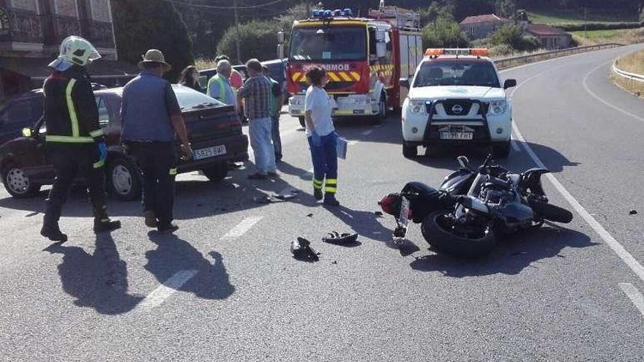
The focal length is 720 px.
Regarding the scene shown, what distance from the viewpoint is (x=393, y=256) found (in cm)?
655

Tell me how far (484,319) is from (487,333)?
0.24m

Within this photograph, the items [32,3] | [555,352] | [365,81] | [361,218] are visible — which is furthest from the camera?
[32,3]

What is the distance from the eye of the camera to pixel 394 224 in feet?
25.4

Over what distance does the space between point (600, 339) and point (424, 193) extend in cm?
266

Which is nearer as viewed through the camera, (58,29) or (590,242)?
(590,242)

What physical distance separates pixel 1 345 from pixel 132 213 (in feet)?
13.6

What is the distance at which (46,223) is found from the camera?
289 inches

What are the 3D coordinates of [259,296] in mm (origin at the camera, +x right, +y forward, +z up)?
(-476, 5488, -880)

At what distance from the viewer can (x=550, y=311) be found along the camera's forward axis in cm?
504

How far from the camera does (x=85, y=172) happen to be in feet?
24.8

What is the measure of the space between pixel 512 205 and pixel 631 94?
2610 cm

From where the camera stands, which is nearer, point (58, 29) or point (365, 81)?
point (365, 81)

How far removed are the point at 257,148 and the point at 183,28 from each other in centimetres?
3457

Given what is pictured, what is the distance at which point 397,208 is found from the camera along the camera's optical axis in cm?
709

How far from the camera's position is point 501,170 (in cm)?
745

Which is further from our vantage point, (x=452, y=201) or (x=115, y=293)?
(x=452, y=201)

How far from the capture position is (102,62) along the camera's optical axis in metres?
36.0

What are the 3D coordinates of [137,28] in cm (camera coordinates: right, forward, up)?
(-1070, 4178, 886)

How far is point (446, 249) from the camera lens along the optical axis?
6309 millimetres

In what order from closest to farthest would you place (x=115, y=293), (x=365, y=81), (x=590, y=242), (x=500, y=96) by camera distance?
1. (x=115, y=293)
2. (x=590, y=242)
3. (x=500, y=96)
4. (x=365, y=81)

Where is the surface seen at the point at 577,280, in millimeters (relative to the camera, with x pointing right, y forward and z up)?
(2015, 5684, -784)

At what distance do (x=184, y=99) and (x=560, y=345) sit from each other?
7.23 meters
